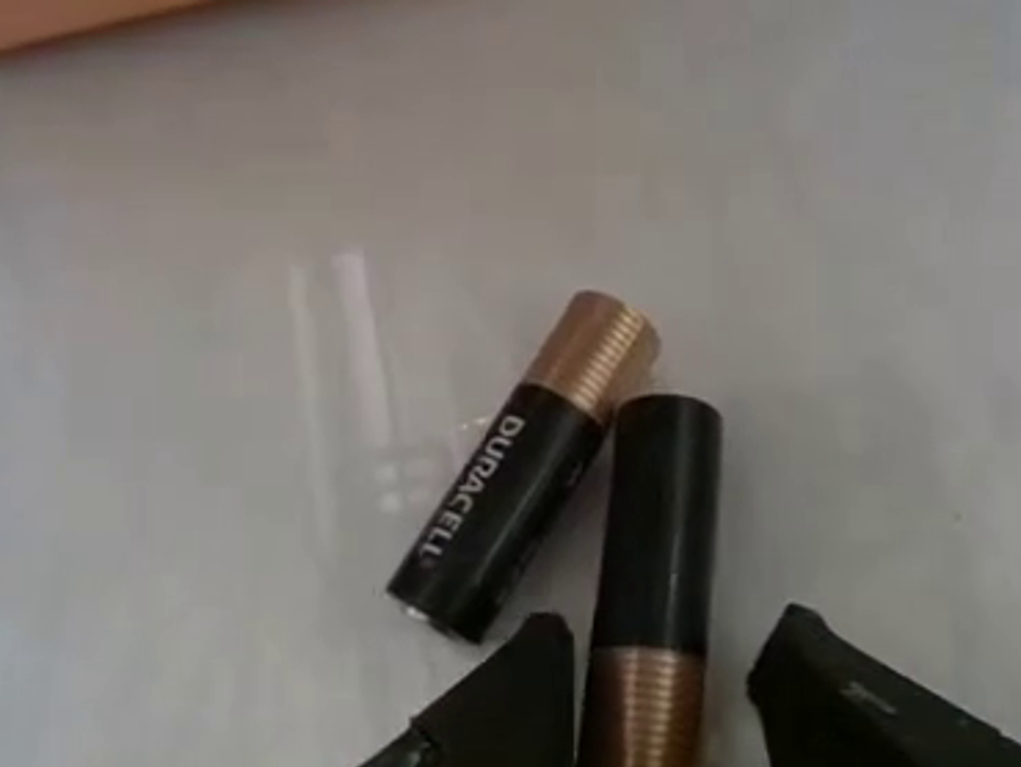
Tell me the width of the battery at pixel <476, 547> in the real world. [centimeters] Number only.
1.2
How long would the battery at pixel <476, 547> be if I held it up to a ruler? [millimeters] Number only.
45
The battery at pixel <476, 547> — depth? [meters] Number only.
0.103
